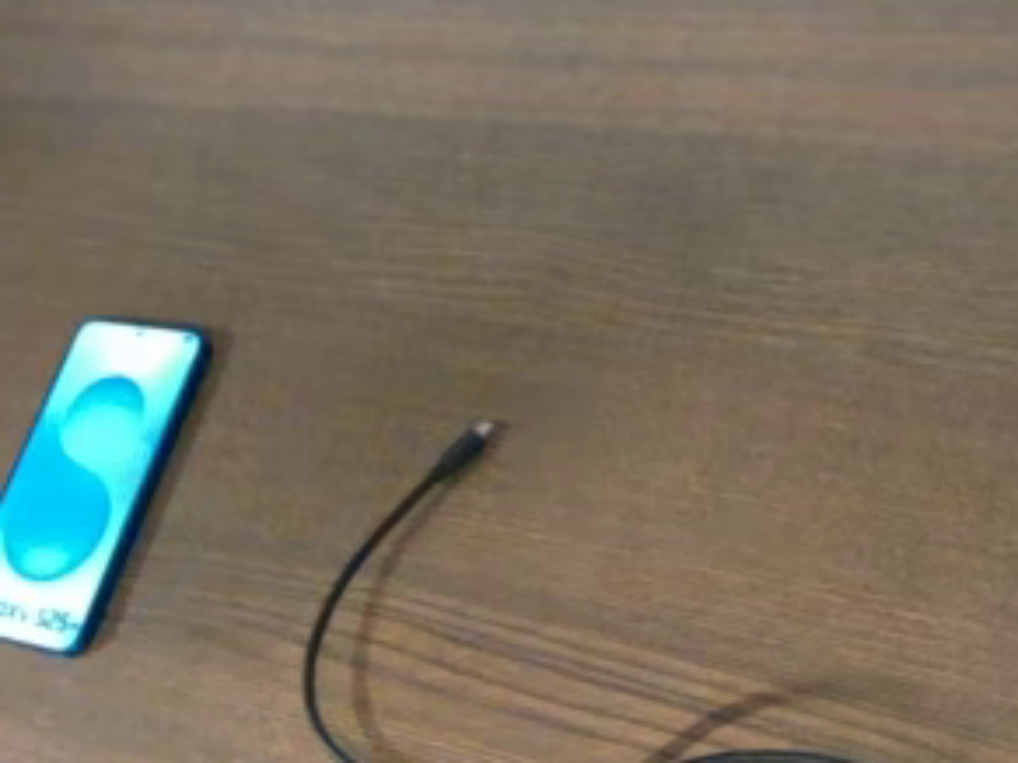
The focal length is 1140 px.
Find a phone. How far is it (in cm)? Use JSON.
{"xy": [54, 547], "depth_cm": 50.0}
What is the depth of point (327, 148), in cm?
56.0
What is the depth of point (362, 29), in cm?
58.6
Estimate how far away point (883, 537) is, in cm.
42.0
